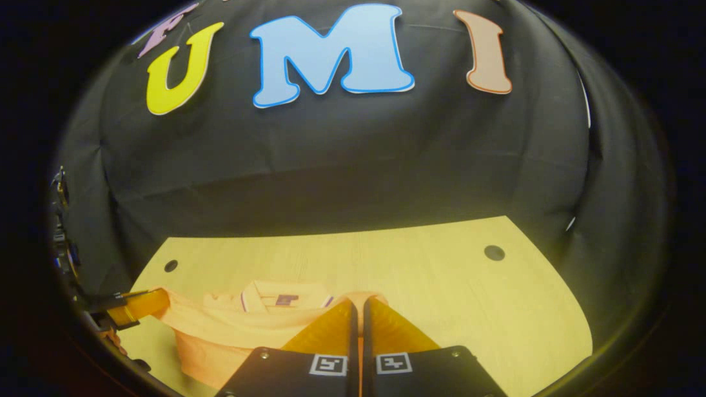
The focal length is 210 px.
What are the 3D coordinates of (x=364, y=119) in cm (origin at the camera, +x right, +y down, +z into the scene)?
(2.3, -18.8, 40.2)

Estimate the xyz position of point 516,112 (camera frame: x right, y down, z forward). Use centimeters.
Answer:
(41.6, -26.5, 35.8)

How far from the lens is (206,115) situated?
37.6 cm

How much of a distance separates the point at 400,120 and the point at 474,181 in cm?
25.6

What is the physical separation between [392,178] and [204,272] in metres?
0.522

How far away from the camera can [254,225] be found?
51.8cm

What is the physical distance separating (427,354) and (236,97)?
550 mm

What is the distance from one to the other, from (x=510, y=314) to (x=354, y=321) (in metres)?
0.340

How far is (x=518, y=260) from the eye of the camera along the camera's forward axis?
13.34 inches

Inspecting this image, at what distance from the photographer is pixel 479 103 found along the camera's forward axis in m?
0.365

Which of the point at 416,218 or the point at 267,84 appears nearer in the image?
the point at 267,84

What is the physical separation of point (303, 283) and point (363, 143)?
34.4cm

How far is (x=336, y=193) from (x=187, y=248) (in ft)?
1.596

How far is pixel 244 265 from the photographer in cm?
40.2

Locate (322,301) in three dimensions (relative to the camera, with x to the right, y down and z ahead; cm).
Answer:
(-5.4, 19.7, 30.5)

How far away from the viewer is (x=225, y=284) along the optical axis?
13.49 inches

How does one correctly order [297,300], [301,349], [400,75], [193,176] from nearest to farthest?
[301,349], [297,300], [400,75], [193,176]

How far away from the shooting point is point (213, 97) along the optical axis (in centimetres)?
35.7

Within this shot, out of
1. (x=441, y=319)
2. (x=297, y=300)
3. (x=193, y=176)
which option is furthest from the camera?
(x=193, y=176)

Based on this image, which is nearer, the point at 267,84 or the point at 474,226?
the point at 267,84

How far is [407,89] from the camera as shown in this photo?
1.202 ft

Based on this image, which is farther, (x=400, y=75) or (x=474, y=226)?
(x=474, y=226)

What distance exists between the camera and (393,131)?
41.3 centimetres
